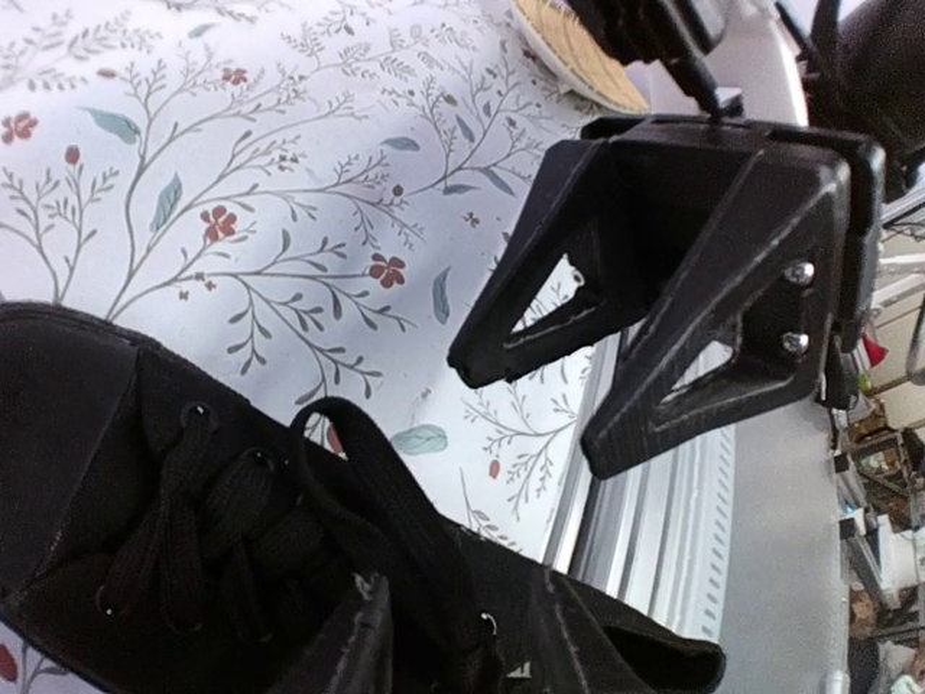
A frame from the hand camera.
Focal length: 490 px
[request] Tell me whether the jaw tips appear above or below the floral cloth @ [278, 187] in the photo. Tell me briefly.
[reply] The jaw tips appear below the floral cloth @ [278, 187] in the photo.
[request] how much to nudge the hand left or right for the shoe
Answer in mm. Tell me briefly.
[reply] It comes to 56 mm to the left.
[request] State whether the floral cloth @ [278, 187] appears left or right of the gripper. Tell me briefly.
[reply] The floral cloth? left.
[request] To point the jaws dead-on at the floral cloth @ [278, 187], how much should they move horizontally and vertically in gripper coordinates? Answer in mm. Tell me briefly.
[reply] Go 76 mm to the left and 63 mm up.
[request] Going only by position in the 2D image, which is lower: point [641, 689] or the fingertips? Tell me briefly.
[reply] Point [641, 689] is lower in the 2D image.
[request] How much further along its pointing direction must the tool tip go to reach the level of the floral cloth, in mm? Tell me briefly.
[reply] I'd say 136 mm.
